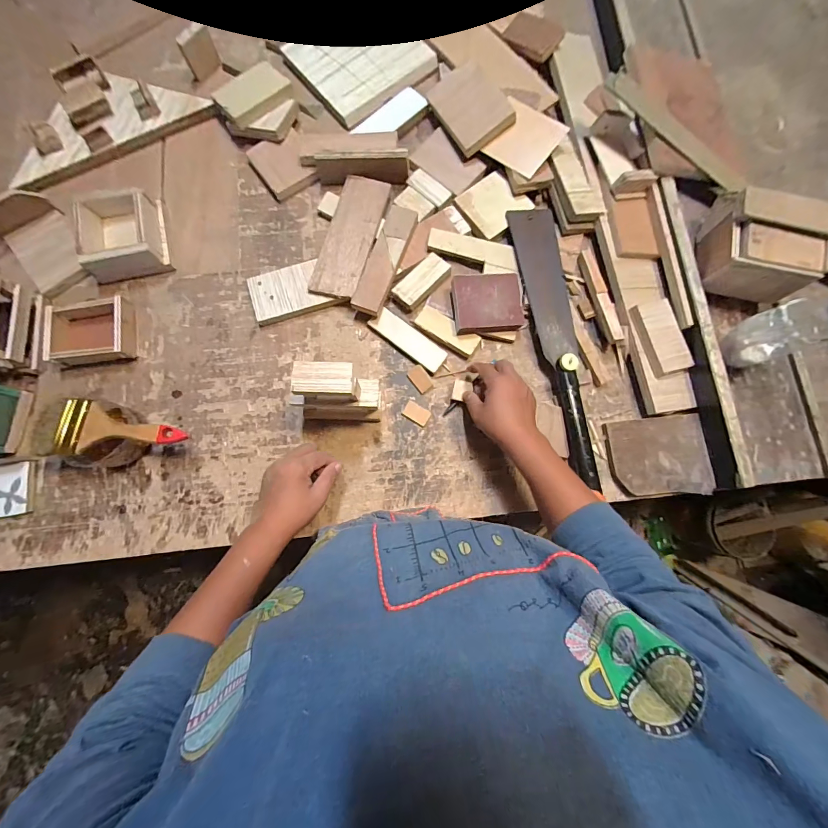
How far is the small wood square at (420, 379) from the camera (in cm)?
53.9
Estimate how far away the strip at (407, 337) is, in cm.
54.5
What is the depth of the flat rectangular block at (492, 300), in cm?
52.6
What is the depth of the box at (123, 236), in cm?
54.7
